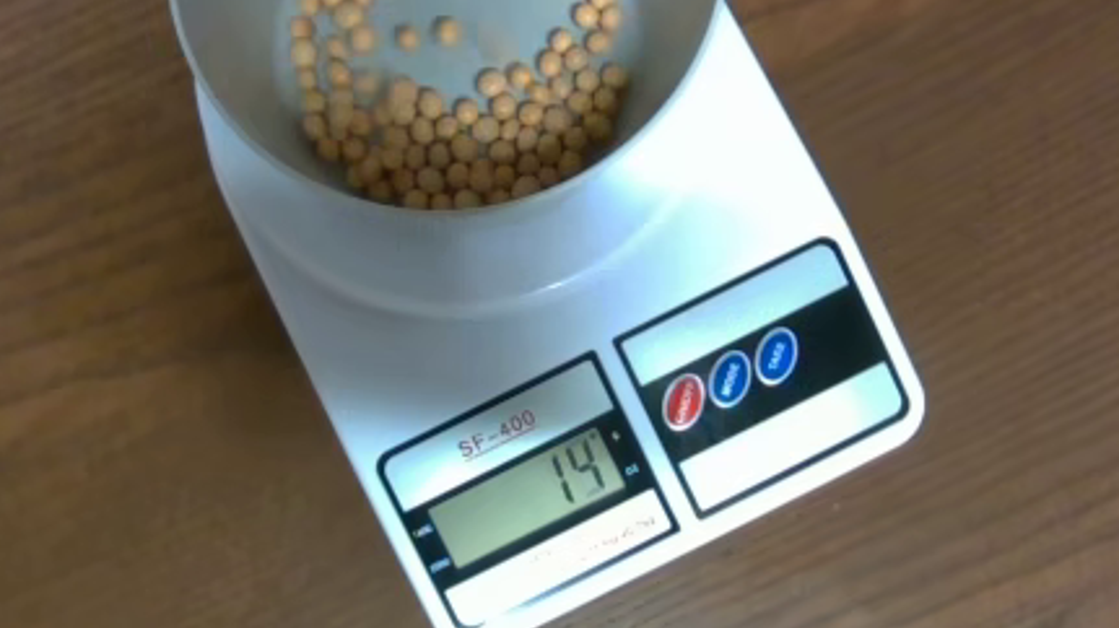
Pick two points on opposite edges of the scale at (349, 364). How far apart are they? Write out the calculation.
Real span ≈ 15.0 cm
Edge pixels: (315, 383), (804, 147)
Apparent span = √((804 - 315)² + (383 - 147)²) = 543 px
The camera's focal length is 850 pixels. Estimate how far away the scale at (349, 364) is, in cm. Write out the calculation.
Distance = focal length · real span / apparent span = 850 · 15.0 / 543 = 23.5 cm
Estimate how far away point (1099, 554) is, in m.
0.24
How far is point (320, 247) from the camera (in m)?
0.22
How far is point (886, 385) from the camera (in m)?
0.23
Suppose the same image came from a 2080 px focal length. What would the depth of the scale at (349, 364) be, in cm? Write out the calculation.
Distance = focal length · real span / apparent span = 2080 · 15.0 / 543 = 57.5 cm
